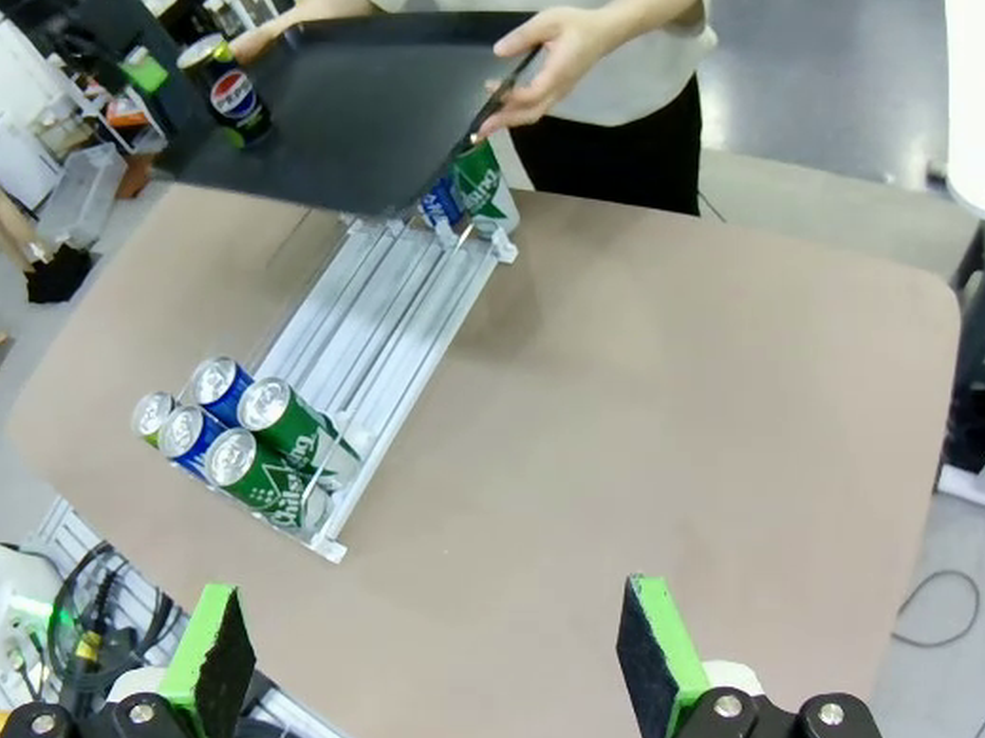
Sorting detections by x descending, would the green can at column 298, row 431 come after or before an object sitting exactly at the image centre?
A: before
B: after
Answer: B
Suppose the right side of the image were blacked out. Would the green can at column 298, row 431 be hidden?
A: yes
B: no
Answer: B
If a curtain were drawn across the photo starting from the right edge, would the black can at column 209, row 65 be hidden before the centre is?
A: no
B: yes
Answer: A
